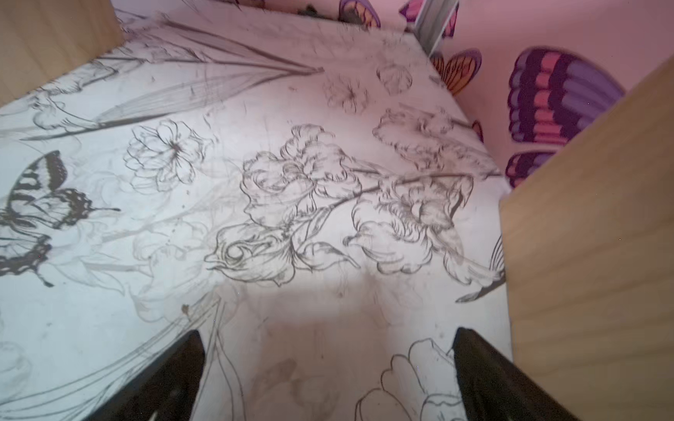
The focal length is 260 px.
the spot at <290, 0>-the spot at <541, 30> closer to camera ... The spot at <541, 30>
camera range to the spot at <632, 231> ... 0.122 m
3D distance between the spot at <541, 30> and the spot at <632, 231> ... 0.247 m
